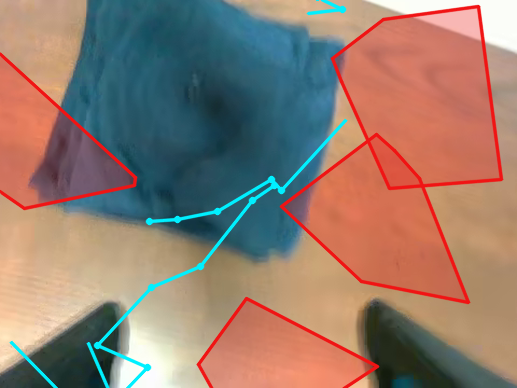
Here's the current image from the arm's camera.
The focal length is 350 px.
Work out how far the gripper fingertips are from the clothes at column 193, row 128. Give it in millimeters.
246 mm
